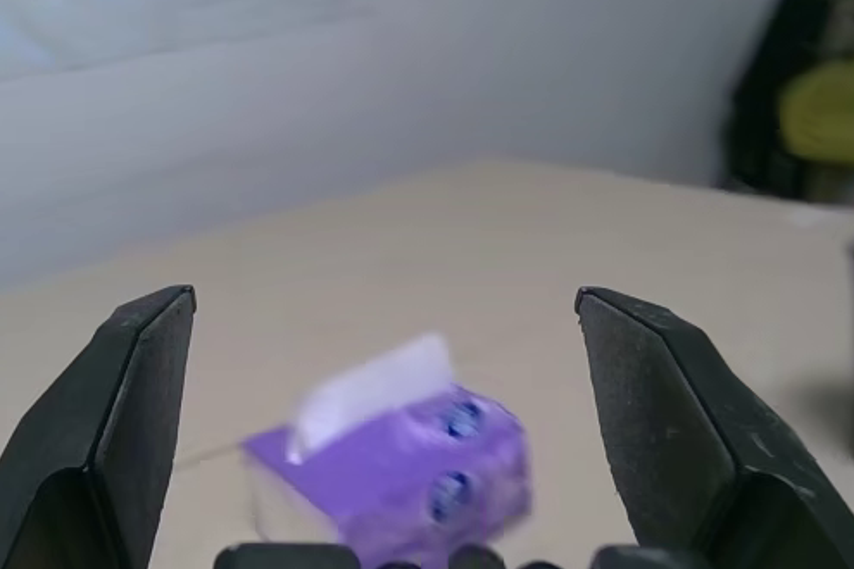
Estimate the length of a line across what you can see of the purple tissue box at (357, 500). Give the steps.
Real size ~ 14.7 cm
Endpoints: (258, 524), (528, 461)
Apparent size = sqrt((528 - 258)**2 + (524 - 461)**2) = 277 px
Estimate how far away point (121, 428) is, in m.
0.085
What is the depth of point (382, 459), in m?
0.316
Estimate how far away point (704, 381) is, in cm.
9.0
